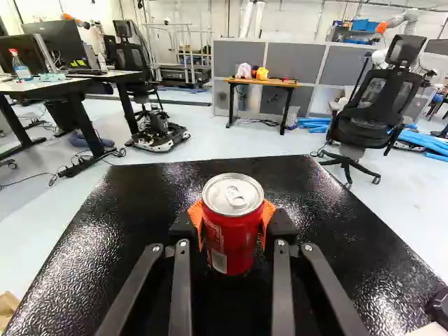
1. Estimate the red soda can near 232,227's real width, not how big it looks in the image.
4.8 cm
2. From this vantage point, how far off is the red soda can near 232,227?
13.5 cm
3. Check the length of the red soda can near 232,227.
11.0 cm
